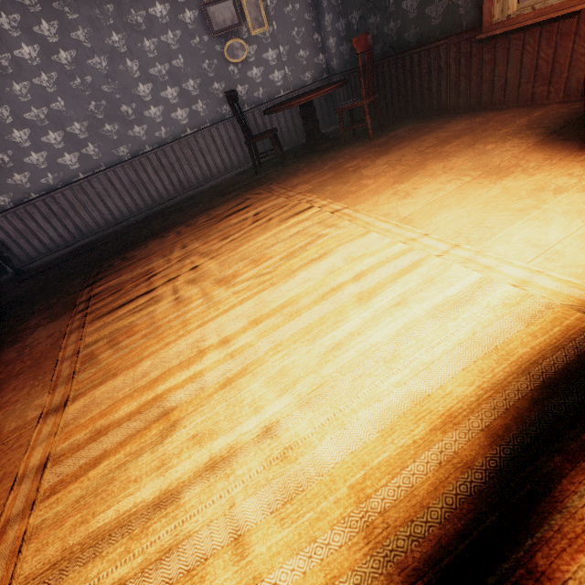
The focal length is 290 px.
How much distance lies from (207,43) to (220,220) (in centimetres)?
378

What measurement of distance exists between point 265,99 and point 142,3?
2.26 m

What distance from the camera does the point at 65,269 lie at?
411 centimetres

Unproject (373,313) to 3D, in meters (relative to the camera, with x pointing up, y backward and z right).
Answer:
(-0.11, -1.46, 0.40)

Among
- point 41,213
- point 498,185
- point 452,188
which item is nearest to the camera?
point 498,185

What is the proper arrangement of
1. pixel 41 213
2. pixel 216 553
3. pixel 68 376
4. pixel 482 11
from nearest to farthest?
1. pixel 216 553
2. pixel 68 376
3. pixel 482 11
4. pixel 41 213

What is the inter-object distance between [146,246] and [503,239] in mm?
3575

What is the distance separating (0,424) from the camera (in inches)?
69.5

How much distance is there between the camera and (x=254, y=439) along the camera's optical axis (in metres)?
1.14

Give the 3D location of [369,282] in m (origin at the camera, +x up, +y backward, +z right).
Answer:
(0.05, -1.66, 0.44)

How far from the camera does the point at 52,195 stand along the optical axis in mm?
4918

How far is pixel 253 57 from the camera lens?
5348 millimetres

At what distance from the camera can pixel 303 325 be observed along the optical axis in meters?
1.56

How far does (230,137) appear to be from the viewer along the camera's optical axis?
5703 millimetres

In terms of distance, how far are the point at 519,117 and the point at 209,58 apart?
4.86 metres

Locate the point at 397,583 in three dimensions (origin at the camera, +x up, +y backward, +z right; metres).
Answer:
(-0.72, -0.72, 0.26)

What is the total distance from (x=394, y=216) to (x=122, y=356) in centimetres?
219

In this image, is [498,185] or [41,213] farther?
[41,213]

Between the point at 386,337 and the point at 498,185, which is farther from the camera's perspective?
the point at 498,185

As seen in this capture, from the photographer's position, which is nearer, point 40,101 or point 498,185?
point 498,185

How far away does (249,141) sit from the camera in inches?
181

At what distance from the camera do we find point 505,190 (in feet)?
6.81

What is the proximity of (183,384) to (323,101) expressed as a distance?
259 inches
